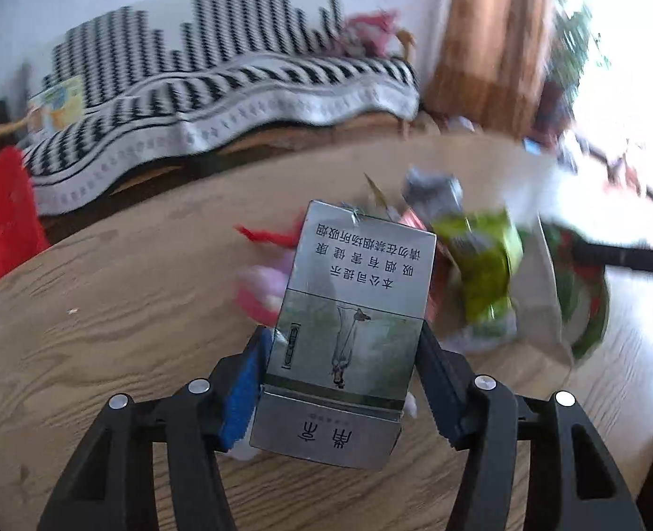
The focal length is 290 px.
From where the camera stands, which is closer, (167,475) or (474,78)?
(167,475)

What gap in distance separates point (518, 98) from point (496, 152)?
163.2 centimetres

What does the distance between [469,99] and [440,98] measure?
0.788 ft

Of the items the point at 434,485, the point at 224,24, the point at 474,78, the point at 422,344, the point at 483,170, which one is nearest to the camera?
the point at 422,344

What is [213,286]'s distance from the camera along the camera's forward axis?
0.713ft

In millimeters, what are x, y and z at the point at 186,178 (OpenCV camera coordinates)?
(-415, -250, 757)

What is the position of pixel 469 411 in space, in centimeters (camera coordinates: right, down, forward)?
(3.9, 4.0, 6.5)

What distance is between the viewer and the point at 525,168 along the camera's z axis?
1.300 feet

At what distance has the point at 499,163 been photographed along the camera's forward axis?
396 millimetres

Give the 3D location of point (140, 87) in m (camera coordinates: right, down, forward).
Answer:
(-0.763, -0.705, 0.822)

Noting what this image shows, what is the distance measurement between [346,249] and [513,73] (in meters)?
2.15

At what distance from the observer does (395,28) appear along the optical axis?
2.930 ft

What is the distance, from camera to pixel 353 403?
9.6 centimetres

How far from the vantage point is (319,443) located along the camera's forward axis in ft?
0.31

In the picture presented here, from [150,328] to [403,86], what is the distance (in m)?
1.14

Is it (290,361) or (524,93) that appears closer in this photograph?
(290,361)

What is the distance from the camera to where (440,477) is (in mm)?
121

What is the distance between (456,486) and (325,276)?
0.14m

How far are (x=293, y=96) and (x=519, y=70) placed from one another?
1645 millimetres

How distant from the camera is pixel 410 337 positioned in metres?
0.10

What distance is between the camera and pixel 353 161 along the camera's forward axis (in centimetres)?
36.4

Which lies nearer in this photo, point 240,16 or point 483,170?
point 483,170

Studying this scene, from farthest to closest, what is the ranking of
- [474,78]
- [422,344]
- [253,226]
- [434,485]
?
[474,78]
[253,226]
[434,485]
[422,344]
